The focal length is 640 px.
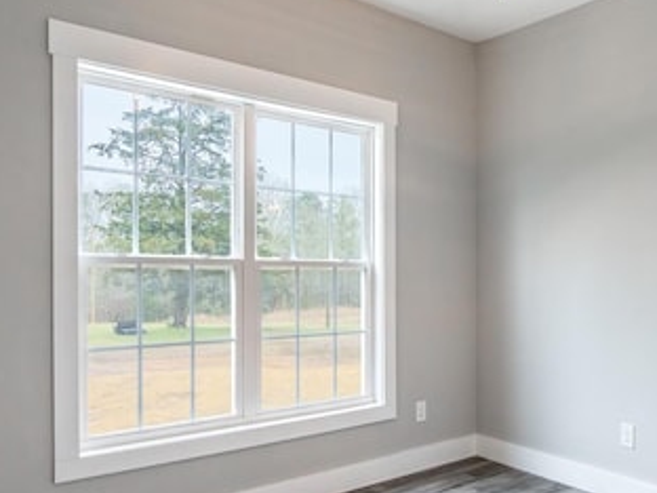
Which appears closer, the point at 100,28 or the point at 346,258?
the point at 100,28

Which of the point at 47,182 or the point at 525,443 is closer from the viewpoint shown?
the point at 47,182

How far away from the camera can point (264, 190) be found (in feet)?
11.6

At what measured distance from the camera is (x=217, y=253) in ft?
11.1

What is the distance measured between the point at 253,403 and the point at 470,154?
7.00 ft

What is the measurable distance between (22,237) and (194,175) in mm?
798

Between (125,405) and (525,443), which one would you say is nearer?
(125,405)

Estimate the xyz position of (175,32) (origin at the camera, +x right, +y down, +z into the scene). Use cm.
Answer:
(-69, -101, 322)

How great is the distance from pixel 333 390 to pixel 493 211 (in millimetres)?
1553

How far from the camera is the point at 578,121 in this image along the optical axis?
3541mm

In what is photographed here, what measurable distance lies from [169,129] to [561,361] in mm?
2487

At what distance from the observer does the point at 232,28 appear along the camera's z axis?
3373 mm

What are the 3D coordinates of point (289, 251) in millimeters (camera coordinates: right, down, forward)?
(-190, 29, 3623)

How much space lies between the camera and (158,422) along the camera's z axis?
10.6 ft

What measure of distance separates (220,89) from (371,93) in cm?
95

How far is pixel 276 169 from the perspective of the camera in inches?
142

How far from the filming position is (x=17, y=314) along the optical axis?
2.86m

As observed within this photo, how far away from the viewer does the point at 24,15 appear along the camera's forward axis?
2.91 m

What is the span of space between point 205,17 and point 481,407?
113 inches

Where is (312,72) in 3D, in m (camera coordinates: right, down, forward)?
(-0.06, -0.96, 3.62)

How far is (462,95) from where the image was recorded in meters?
4.24
